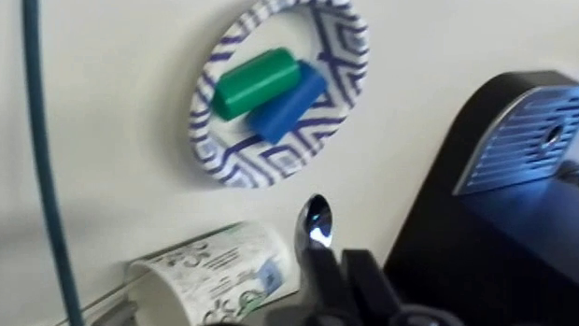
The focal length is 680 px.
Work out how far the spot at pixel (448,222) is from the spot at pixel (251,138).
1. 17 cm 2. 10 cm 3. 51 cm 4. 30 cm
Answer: 4.
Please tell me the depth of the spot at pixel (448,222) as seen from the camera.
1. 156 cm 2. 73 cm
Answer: 2.
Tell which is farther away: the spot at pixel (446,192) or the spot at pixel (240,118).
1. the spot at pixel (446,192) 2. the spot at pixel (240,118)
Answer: 1.
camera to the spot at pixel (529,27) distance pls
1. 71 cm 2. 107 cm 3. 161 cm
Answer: 1.
